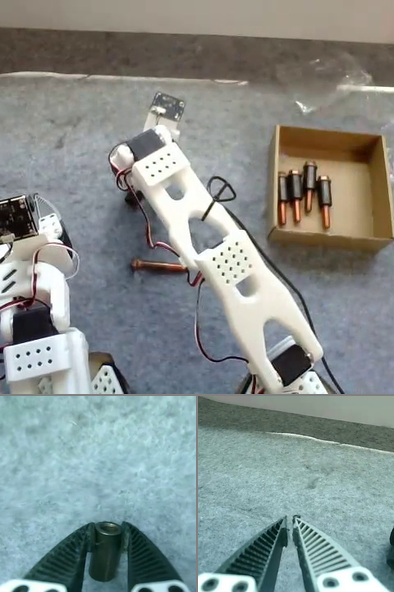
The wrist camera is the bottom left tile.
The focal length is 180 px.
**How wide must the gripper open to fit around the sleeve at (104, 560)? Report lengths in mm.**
19 millimetres

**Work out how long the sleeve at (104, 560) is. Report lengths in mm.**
36 millimetres

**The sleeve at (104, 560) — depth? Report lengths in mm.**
109 millimetres

